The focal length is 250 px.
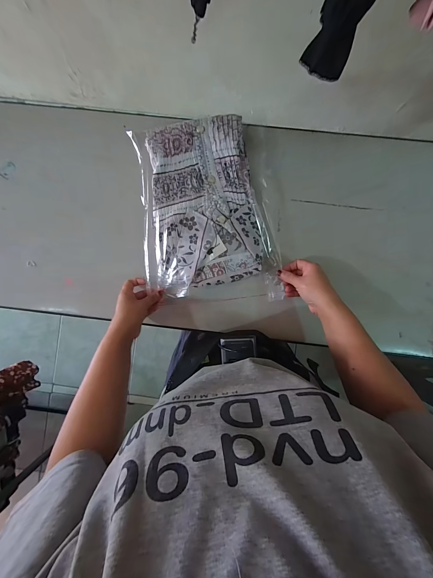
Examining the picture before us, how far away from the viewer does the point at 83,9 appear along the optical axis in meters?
0.800

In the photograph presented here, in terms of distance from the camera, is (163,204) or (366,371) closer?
(366,371)

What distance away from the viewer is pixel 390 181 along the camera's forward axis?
507mm

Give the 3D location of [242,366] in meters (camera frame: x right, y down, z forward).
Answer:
(0.034, 0.100, 0.323)

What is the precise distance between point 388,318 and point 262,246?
0.308 m

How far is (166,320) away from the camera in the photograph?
0.527 metres

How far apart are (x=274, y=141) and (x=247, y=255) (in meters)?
0.251

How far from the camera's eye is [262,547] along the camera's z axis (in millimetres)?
156

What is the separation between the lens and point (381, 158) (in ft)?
1.653

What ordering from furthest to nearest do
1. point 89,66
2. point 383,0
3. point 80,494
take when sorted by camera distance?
1. point 89,66
2. point 383,0
3. point 80,494

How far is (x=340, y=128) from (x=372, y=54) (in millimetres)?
277

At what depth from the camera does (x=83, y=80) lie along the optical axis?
1.099 metres

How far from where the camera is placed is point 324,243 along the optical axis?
0.537 metres

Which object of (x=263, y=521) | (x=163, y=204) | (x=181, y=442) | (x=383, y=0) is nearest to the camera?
(x=263, y=521)

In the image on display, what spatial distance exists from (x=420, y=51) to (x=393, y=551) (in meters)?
1.311

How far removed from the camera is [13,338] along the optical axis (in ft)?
4.279

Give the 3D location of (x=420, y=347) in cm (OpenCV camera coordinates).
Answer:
(42.0, 12.0, 51.5)

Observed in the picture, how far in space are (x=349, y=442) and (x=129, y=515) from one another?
18.1 cm

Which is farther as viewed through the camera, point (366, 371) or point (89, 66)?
point (89, 66)

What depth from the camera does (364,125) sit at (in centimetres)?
112.4

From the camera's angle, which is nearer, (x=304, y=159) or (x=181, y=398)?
(x=181, y=398)

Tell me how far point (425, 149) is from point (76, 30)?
1174mm

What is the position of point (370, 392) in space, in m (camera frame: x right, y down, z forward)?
(0.220, 0.148, 0.359)
